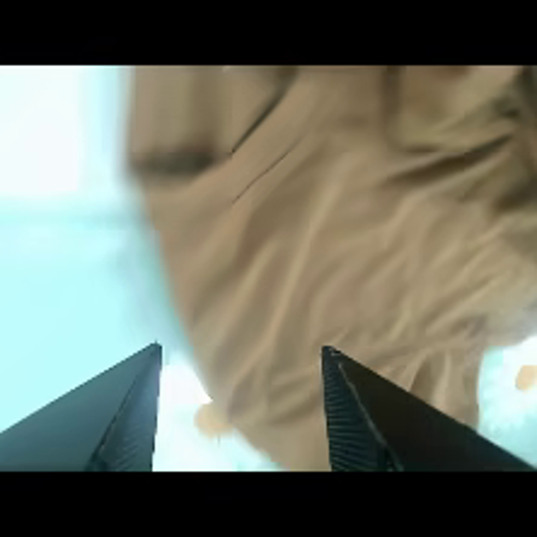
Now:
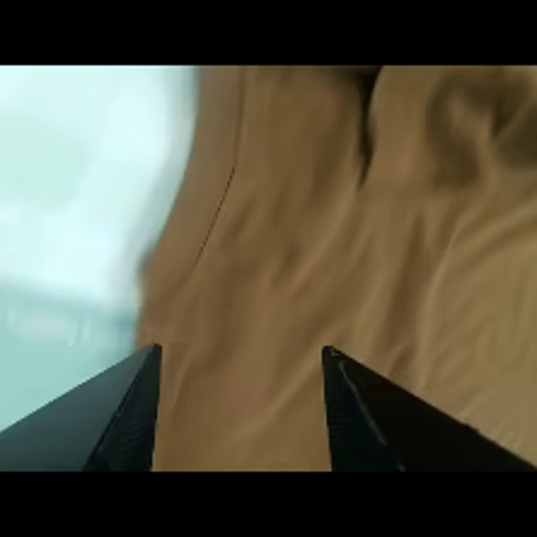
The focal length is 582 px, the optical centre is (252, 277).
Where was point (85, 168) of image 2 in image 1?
out of view
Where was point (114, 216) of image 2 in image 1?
out of view
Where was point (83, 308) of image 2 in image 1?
out of view
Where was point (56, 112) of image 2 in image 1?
out of view
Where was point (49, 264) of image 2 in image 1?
out of view
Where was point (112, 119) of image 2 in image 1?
out of view
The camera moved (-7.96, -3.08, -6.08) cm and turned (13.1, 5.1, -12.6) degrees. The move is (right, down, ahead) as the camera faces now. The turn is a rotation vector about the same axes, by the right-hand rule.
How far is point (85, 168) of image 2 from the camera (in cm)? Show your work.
Match in image 1: out of view, so can't triangulate
Depth: about 26.0 cm
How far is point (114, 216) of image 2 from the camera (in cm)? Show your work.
Match in image 1: out of view, so can't triangulate
Depth: about 27.4 cm
